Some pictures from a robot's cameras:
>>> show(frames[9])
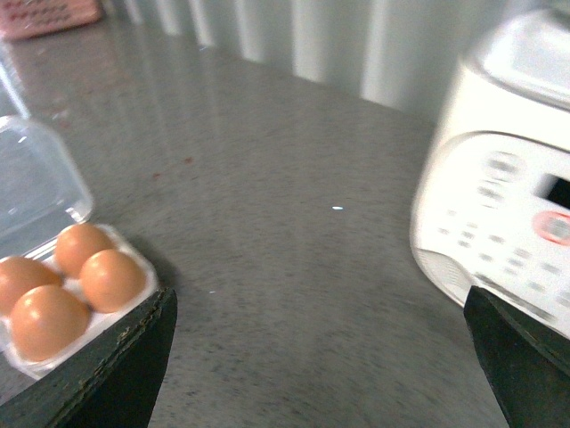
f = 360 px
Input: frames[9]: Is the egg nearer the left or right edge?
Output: left
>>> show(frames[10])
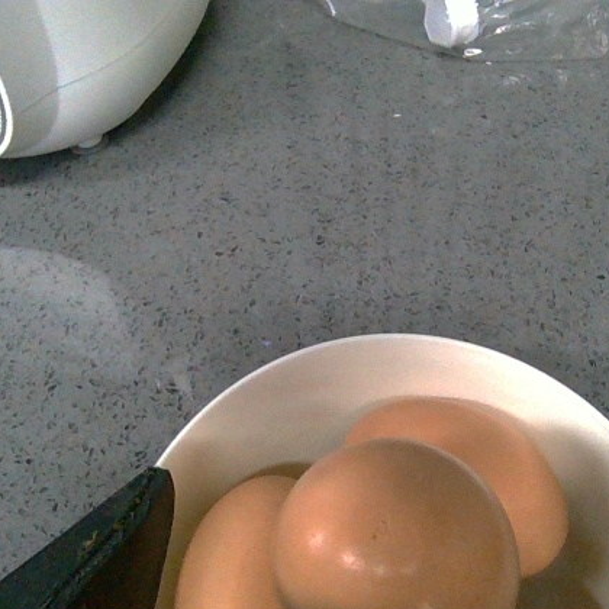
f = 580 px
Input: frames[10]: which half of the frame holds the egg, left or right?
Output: right
